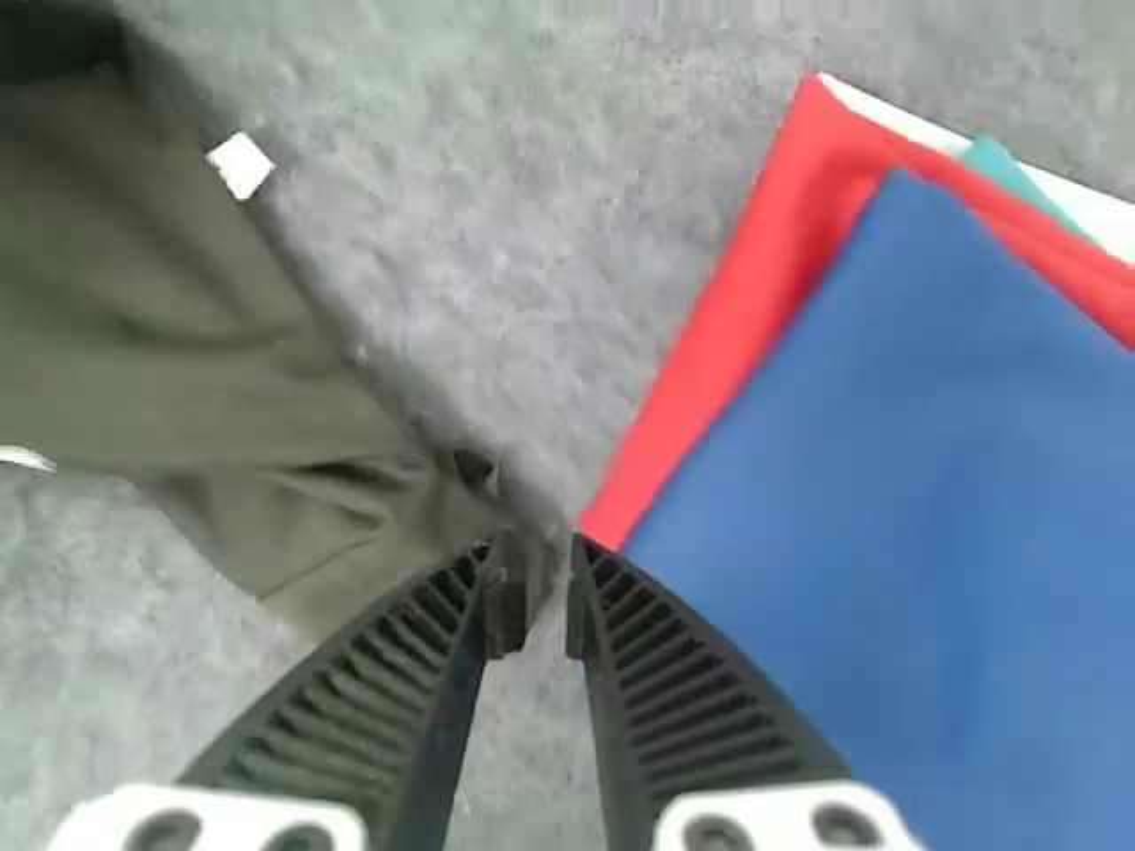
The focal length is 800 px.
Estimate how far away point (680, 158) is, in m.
0.249
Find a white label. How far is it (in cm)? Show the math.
Position in the image: (240, 167)
Edge pixels: (224, 180), (258, 149)
Span in the image = √((258 - 224)² + (180 - 149)²) = 46 px
Real span ≈ 1.4 cm
Distance from the camera = focal length · real span / span in the image = 800 · 1.4 / 46 = 24.3 cm
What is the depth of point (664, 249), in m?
0.253
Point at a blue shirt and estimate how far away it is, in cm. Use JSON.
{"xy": [923, 497], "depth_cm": 19.8}
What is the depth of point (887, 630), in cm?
20.0
